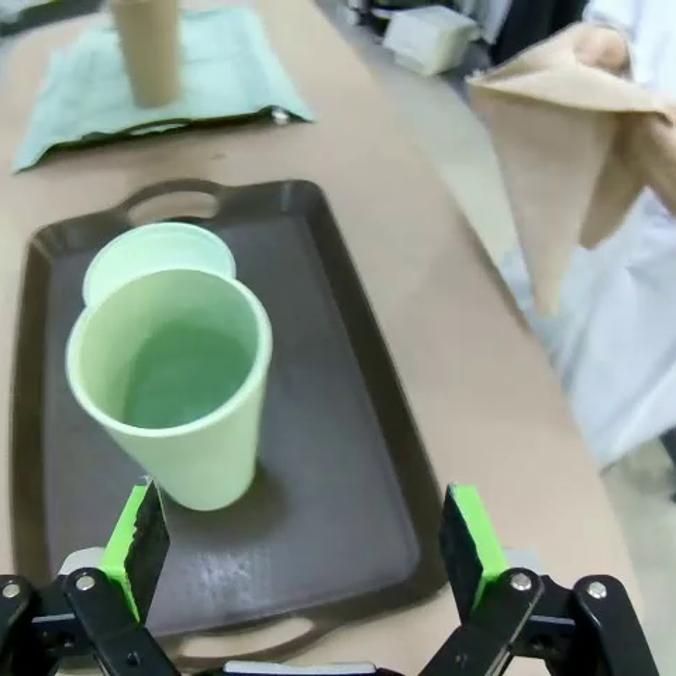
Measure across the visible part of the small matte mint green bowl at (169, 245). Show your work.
Physical size ≈ 11.0 cm
Opposite edges: (86, 272), (226, 244)
Size in pixels = √((226 - 86)² + (272 - 244)²) = 143 px
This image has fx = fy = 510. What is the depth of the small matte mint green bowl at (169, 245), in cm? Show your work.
Depth = focal length × physical size / size in pixels = 510 × 11.0 / 143 = 39.2 cm
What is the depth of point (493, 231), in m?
1.727
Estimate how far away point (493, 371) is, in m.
0.394
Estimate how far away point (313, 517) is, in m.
0.330
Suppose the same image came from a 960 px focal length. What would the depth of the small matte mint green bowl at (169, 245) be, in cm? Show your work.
Depth = focal length × physical size / size in pixels = 960 × 11.0 / 143 = 73.8 cm
